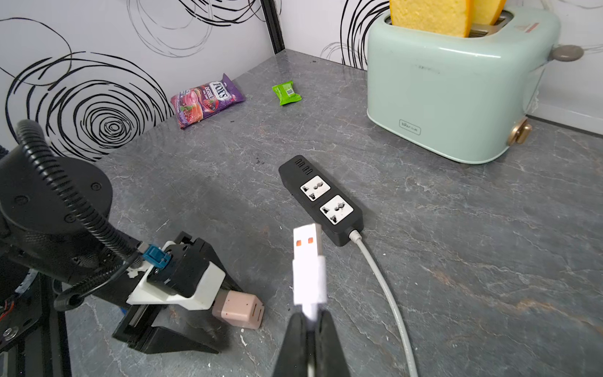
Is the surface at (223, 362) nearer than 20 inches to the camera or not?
yes
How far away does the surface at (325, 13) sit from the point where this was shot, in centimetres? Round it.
Maybe 64 centimetres.
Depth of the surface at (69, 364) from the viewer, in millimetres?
The surface at (69, 364) sits about 321 millimetres away.
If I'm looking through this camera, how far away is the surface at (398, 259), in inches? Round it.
12 inches or so.
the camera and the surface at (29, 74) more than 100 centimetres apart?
no
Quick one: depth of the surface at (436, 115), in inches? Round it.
It's roughly 13 inches from the lens.
